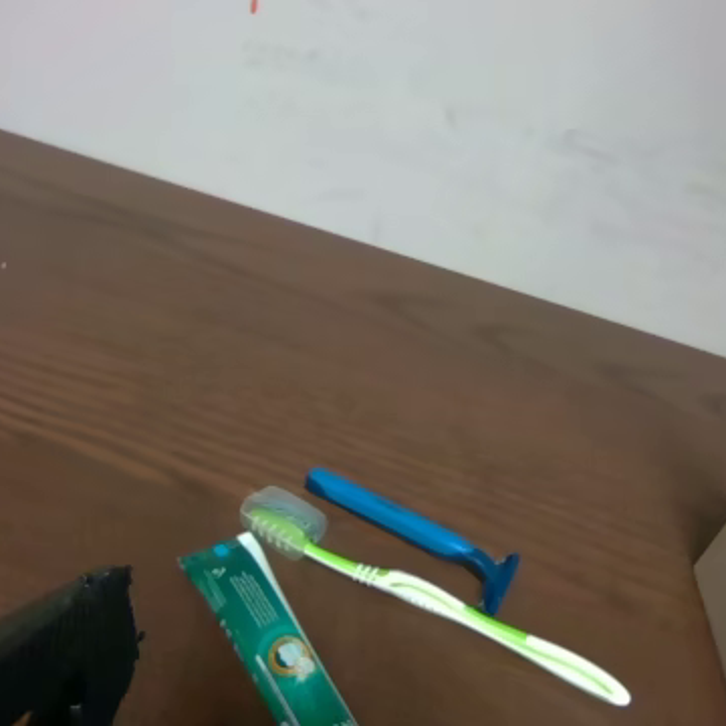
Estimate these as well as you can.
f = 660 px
Operator: Would the green toothpaste tube survive a crop that discards everything to the left of the gripper?
Robot: No.
Operator: Would turning the camera to the right make the green toothpaste tube drift toward the edge of the frame?
Robot: Yes.
